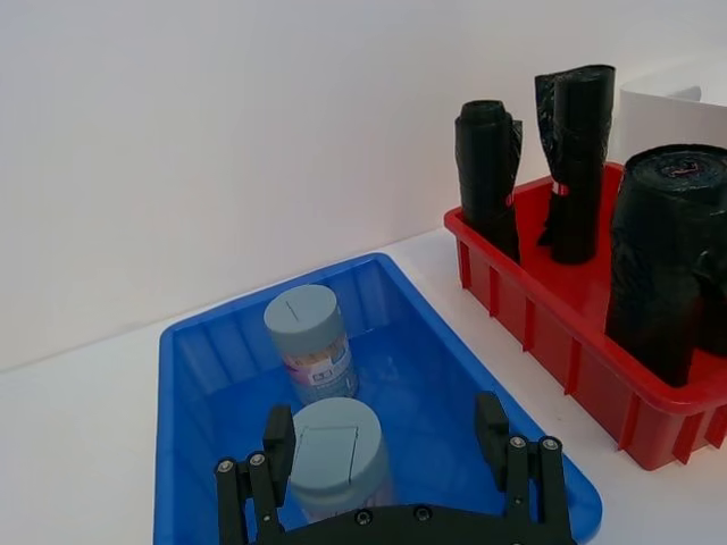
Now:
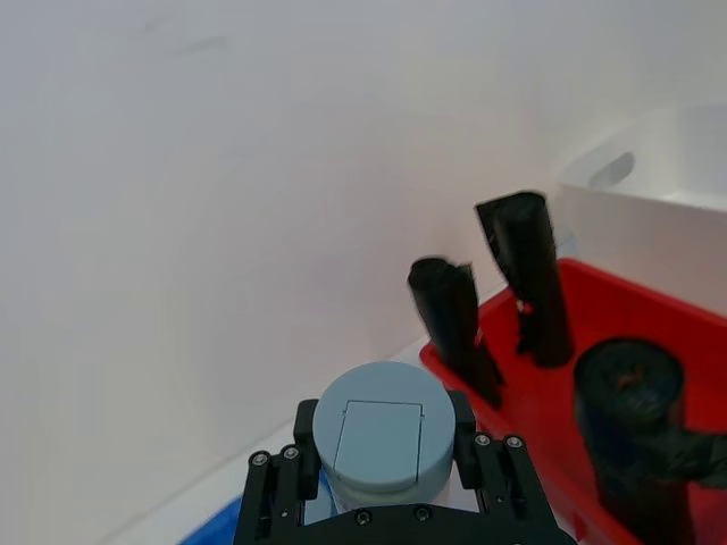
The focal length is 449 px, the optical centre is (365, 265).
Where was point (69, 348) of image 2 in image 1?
[103, 123]
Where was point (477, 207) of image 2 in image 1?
[536, 78]
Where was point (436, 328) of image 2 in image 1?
[472, 173]
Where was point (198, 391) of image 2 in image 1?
[216, 211]
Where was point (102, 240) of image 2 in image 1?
[157, 14]
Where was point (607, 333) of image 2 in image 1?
hidden
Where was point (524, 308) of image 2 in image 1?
[559, 190]
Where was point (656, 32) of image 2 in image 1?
out of view
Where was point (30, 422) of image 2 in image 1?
[51, 190]
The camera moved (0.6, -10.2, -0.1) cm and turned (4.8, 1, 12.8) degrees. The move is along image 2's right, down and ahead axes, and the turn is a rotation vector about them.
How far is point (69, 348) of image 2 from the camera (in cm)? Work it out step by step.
Same point in image 1: (103, 123)
Lens distortion: small
With the camera's turn undone = (103, 123) rotated by (-4.8, -1, -12.8) degrees = (76, 223)
Shift in y = 223 - 348 = -125 px
Pixels from centre = 223 - 265 = -42 px
Depth = (focal length * move down - pixels from centre * move ahead) / shift = (449 * (-10.2) - (-42) * (-0.1)) / (-125) = (-4579.8 - 4.2) / (-125) = -4584 / (-125) = 36.7 cm
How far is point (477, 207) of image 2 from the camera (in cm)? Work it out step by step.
Same point in image 1: (536, 78)
Lens distortion: small
With the camera's turn undone = (536, 78) rotated by (-4.8, -1, -12.8) degrees = (482, 91)
Shift in y = 91 - 207 = -116 px
Pixels from centre = 91 - 265 = -174 px
Depth = (focal length * move down - pixels from centre * move ahead) / shift = (449 * (-10.2) - (-174) * (-0.1)) / (-116) = (-4579.8 - 17.4) / (-116) = -4597.2 / (-116) = 39.6 cm
